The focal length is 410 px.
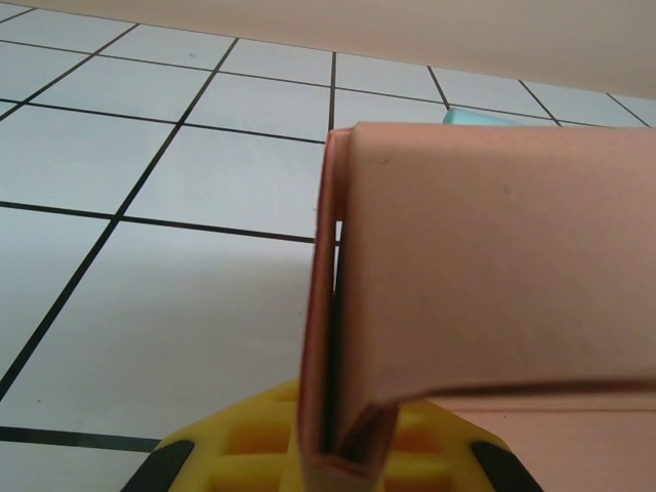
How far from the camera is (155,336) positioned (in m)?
0.146

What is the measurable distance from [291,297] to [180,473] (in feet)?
0.372

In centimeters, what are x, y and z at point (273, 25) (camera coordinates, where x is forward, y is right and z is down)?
(43.4, -5.7, -24.0)

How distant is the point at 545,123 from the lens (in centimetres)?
34.7

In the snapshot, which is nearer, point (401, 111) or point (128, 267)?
point (128, 267)

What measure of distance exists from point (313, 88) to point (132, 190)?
0.188m

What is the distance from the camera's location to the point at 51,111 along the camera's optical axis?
25.6cm

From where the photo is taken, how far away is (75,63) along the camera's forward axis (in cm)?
31.5

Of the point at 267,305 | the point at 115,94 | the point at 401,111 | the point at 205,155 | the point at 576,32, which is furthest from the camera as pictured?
the point at 576,32

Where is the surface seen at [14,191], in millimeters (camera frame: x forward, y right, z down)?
(195, -151, -28)

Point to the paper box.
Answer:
(492, 267)

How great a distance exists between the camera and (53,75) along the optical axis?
0.293 meters

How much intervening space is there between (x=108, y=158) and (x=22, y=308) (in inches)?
4.20

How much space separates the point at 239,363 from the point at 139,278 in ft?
0.191

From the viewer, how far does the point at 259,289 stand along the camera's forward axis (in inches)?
6.67

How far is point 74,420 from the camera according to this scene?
121 millimetres

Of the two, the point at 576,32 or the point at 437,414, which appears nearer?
the point at 437,414

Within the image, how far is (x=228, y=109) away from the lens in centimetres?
29.0
